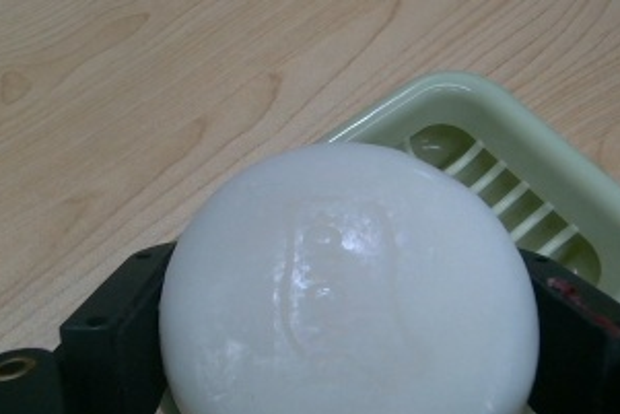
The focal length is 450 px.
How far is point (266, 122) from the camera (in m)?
0.160
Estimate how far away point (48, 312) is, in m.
0.134
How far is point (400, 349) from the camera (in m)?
0.067
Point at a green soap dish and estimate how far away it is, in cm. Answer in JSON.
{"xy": [452, 118], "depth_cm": 13.1}
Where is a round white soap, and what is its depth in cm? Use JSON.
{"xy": [349, 334], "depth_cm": 6.8}
